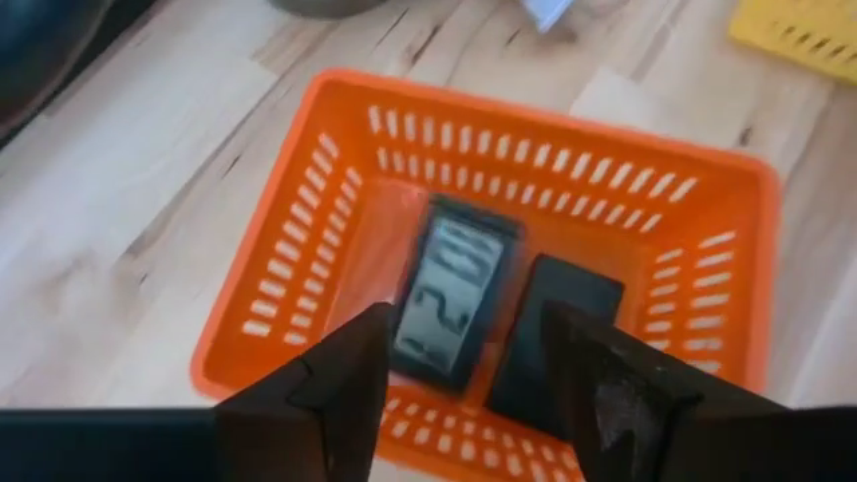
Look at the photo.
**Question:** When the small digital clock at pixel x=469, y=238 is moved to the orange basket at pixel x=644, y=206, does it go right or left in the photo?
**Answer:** Right

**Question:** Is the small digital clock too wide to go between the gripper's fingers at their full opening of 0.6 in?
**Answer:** Yes

